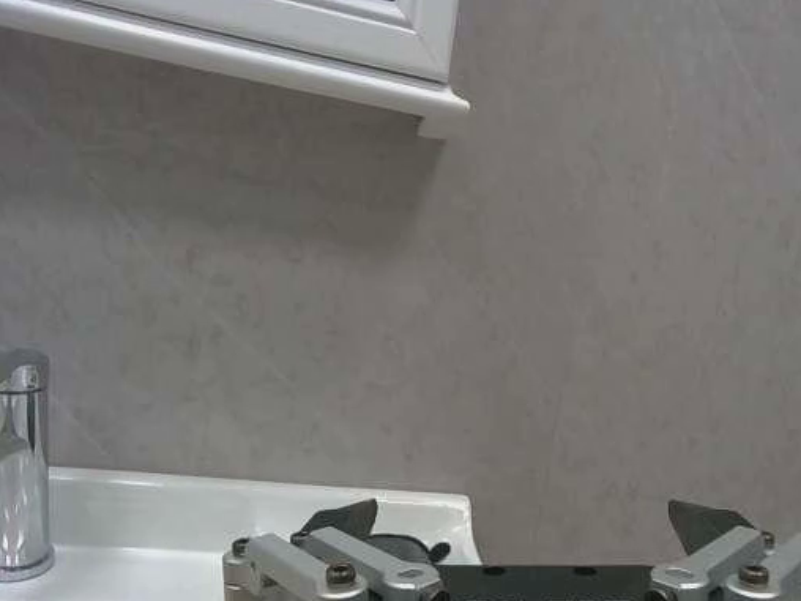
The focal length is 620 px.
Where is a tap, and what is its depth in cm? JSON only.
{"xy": [22, 369], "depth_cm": 48.2}
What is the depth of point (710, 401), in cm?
72.6
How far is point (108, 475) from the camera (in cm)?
58.5
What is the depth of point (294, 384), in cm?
62.1
